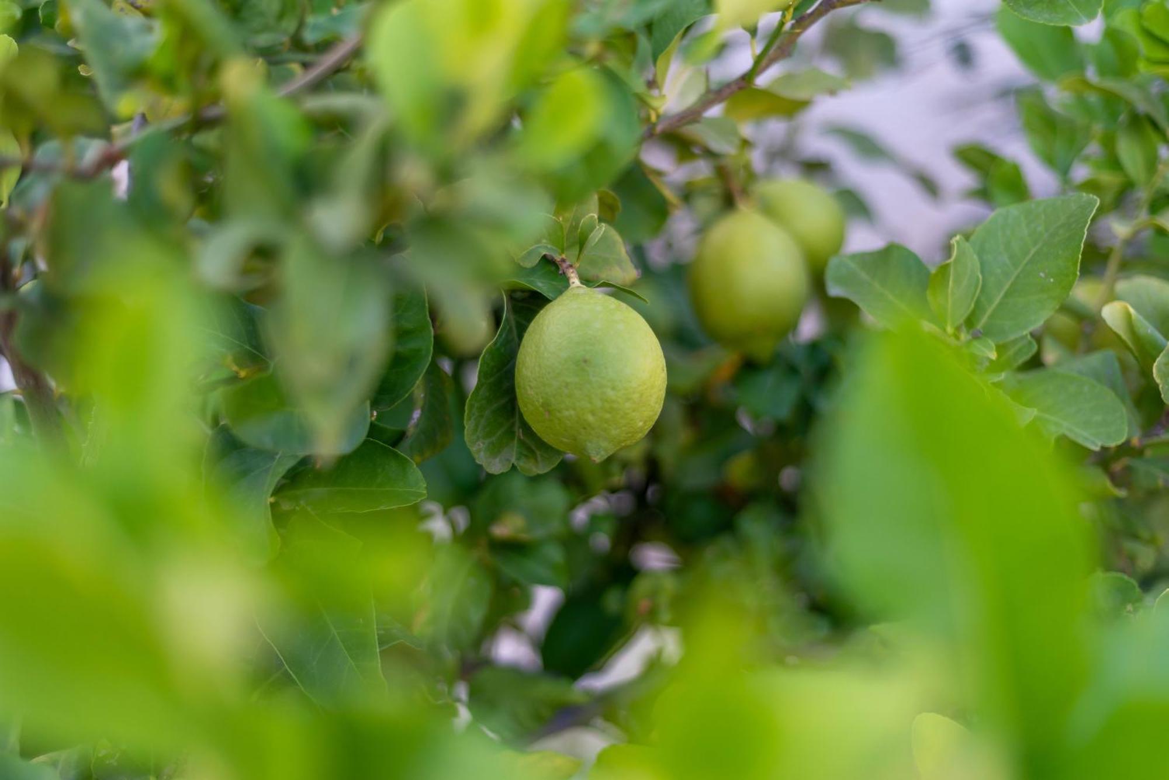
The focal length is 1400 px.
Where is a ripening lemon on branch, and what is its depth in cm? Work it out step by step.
Pixel: (590, 375)
Endpoints: (576, 286), (602, 459)
Size in pixels = √((602 − 576)² + (459 − 286)²) = 175 px
True size ≈ 6.6 cm
Depth = focal length × true size / size in pixels = 1400 × 6.6 / 175 = 52.8 cm
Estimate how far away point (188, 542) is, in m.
0.289
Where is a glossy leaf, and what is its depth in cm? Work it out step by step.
Pixel: (500, 404)
Endpoints: (505, 470), (507, 299)
Size in pixels = √((507 − 505)² + (470 − 299)²) = 171 px
True size ≈ 6.7 cm
Depth = focal length × true size / size in pixels = 1400 × 6.7 / 171 = 54.9 cm
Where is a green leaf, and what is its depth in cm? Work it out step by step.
Pixel: (961, 529)
Endpoints: (866, 350), (1062, 739)
Size in pixels = √((1062 − 866)² + (739 − 350)²) = 436 px
True size ≈ 9.0 cm
Depth = focal length × true size / size in pixels = 1400 × 9.0 / 436 = 28.9 cm
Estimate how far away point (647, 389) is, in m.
0.534
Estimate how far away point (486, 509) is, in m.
0.722
